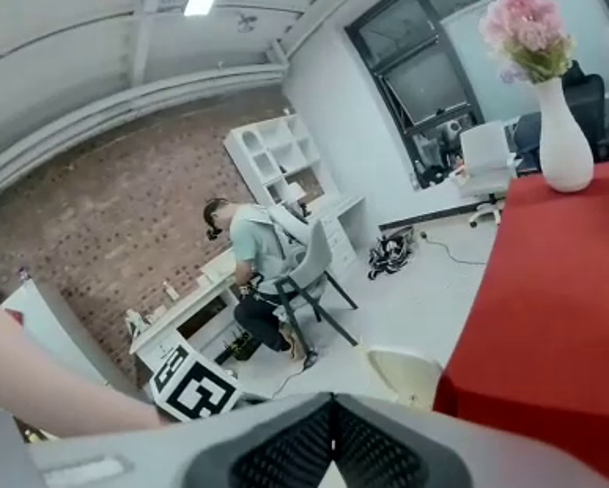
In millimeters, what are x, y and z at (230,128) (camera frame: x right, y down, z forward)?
(-868, -1354, 2673)

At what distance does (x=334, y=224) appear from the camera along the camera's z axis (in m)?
2.500

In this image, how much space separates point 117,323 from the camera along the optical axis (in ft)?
5.828

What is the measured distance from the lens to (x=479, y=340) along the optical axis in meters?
0.177

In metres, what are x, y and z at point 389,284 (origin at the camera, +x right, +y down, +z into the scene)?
(0.708, 0.327, 1.880)

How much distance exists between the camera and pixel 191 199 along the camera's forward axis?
2.339 metres

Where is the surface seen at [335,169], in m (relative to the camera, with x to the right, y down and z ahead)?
(0.415, -1.025, 3.204)

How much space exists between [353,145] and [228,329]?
2.564 meters

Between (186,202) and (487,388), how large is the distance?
2.603 m

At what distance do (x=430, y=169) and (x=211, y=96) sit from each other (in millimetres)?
2739

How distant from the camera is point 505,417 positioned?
0.113 meters

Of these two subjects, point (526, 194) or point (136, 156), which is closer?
point (526, 194)

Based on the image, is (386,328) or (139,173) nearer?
(386,328)

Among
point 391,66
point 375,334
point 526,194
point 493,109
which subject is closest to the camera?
point 526,194

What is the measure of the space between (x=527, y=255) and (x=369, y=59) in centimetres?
327.7

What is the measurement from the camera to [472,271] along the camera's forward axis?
55.73 inches

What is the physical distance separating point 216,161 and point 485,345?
9.223 ft

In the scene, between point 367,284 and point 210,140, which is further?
point 210,140

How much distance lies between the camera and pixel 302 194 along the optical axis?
2.459 metres

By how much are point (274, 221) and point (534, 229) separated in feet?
4.123

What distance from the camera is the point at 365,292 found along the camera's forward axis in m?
1.981

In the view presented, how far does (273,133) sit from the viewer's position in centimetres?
272.7

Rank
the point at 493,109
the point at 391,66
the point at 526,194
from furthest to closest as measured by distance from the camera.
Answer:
1. the point at 391,66
2. the point at 493,109
3. the point at 526,194
